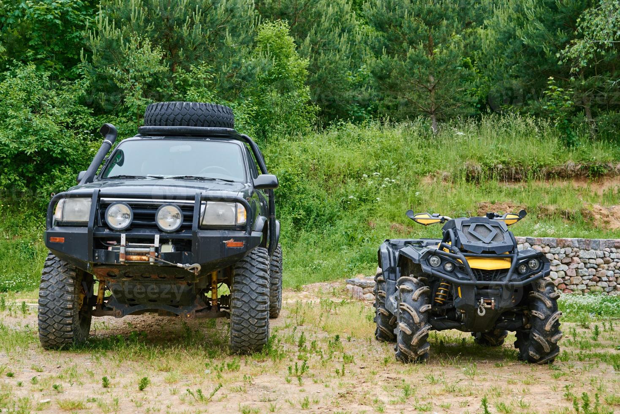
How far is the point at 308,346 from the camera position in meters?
6.86

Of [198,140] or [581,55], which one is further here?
[581,55]

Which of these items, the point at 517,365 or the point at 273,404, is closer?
the point at 273,404

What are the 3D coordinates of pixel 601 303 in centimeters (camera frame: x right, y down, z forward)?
(496, 165, 1084)

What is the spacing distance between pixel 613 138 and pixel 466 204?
5908 mm

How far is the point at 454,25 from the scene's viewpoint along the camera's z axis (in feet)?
64.8

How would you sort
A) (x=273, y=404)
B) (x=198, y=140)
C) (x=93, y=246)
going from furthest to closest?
1. (x=198, y=140)
2. (x=93, y=246)
3. (x=273, y=404)

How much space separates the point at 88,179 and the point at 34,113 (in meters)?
10.7

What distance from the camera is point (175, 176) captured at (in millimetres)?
6582

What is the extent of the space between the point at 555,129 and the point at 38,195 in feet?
46.6

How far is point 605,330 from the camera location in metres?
8.22

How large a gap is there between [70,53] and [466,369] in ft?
53.2

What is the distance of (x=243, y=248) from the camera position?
560 cm

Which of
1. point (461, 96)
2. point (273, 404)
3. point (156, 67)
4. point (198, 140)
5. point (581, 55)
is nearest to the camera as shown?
point (273, 404)

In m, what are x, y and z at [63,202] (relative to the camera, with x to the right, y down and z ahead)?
(-2.21, -0.04, 5.71)

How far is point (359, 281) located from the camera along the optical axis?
11500mm

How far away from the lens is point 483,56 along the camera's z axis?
2089 centimetres

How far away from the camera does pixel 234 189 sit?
20.0 feet

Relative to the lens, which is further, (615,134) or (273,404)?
(615,134)

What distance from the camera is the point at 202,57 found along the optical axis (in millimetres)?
17766

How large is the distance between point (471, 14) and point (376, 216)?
344 inches

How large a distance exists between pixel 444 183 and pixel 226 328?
10176 mm

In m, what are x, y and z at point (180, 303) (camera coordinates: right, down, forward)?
(-1.23, 0.91, 6.00)
